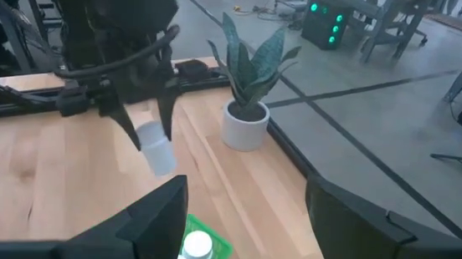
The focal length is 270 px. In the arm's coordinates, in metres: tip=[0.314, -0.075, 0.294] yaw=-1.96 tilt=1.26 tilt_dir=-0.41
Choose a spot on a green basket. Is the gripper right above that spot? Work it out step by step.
Green basket: at (223, 249)
Where the gripper would land: below the image
Error right in the image ≈ 0.009 m
Error up in the image ≈ 0.132 m
Image right, in the arm's axes = (cos(yaw), sin(yaw)) = (cos(-1.96), sin(-1.96)) = (-0.379, -0.925)
Image up, in the arm's axes = (-sin(yaw), cos(yaw)) = (0.925, -0.379)
Move = error right × image right + error up × image up = 0.009 × (-0.379, -0.925) + 0.132 × (0.925, -0.379) = (0.119, -0.058) m
New position = tip + move = (0.314, -0.075) + (0.119, -0.058) = (0.433, -0.133) m
Length of the move = √(0.119² + (-0.058)²) = 0.132 m
Lined up (within 0.02 m)? 0.132 ≥ 0.02, so no
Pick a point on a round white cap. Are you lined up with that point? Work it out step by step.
Round white cap: at (198, 241)
Where the gripper would land: below the image
Error right in the image ≈ -0.024 m
Error up in the image ≈ 0.122 m
Image right, in the arm's axes = (cos(yaw), sin(yaw)) = (cos(-1.96), sin(-1.96)) = (-0.379, -0.925)
Image up, in the arm's axes = (-sin(yaw), cos(yaw)) = (0.925, -0.379)
Move = error right × image right + error up × image up = -0.024 × (-0.379, -0.925) + 0.122 × (0.925, -0.379) = (0.122, -0.024) m
New position = tip + move = (0.314, -0.075) + (0.122, -0.024) = (0.436, -0.099) m
Length of the move = √(0.122² + (-0.024)²) = 0.124 m
Lined up (within 0.02 m)? 0.124 ≥ 0.02, so no
